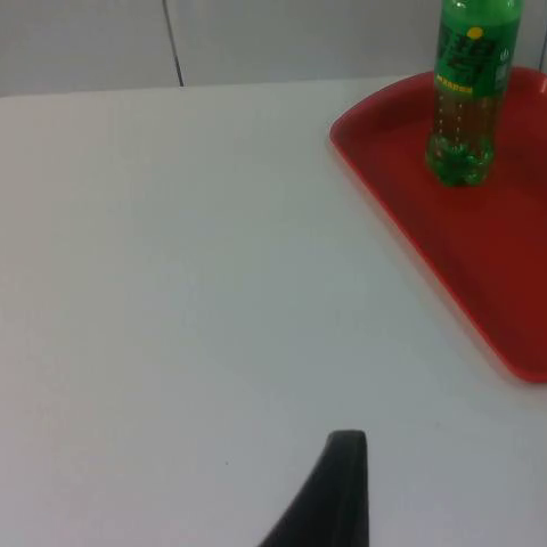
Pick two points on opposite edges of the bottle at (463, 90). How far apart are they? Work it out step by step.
True size: about 5.6 cm
Edges: (435, 87), (503, 95)
Size in pixels = sqrt((503 - 435)^2 + (95 - 87)^2) = 68 px
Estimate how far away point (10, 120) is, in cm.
69.6
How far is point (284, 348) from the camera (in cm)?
50.7
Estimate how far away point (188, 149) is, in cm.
66.9
